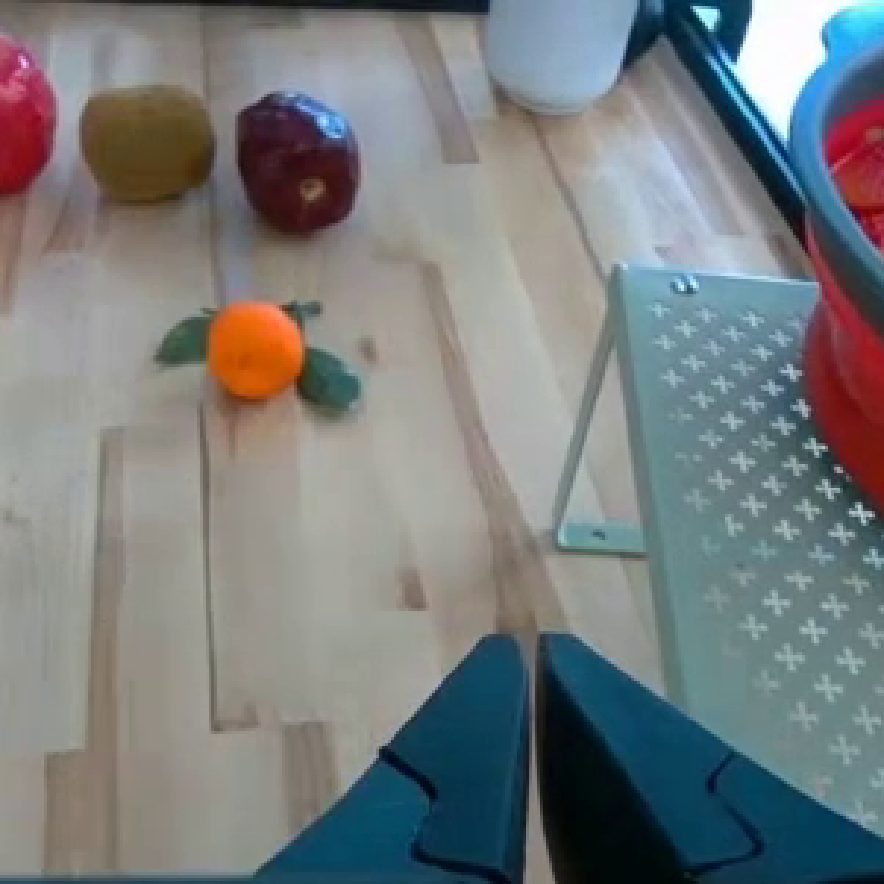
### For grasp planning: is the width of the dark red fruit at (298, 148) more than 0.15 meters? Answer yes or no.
no

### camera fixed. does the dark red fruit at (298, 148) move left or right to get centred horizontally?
right

